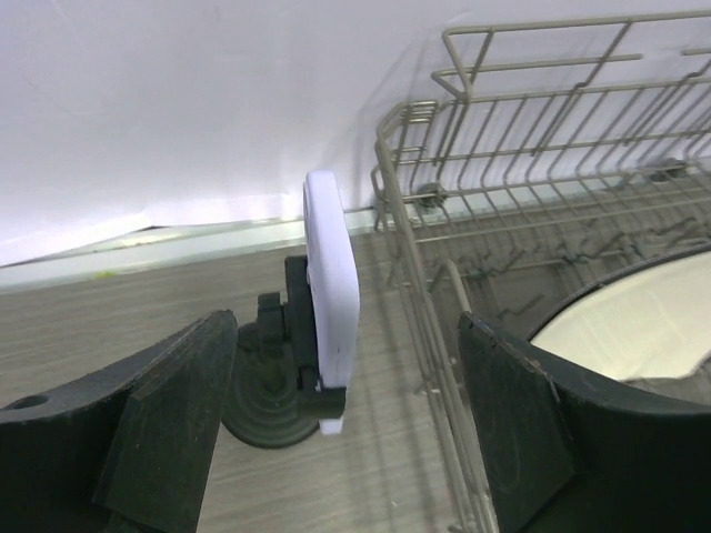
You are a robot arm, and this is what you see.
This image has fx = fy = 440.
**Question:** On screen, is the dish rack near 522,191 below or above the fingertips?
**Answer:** Above

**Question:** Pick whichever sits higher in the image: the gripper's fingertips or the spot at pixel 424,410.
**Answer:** The gripper's fingertips

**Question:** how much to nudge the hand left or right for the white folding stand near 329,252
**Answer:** Left 0.6 cm

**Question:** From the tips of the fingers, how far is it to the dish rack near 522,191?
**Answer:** 42.9 cm

